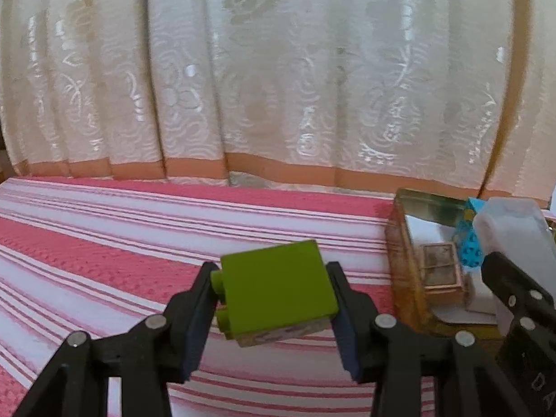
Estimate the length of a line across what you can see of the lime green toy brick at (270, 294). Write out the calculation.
Physical span ≈ 3.9 cm
Endpoints: (223, 303), (331, 283)
Span in pixels = sqrt((331 - 223)^2 + (303 - 283)^2) = 110 px
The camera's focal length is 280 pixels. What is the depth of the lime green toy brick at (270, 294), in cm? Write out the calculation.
Depth = focal length * physical span / span in pixels = 280 * 3.9 / 110 = 9.9 cm
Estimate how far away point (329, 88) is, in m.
0.311
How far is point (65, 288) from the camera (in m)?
0.190
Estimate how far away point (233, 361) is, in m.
0.159
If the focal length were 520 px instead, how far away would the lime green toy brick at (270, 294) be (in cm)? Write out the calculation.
Depth = focal length * physical span / span in pixels = 520 * 3.9 / 110 = 18.4 cm
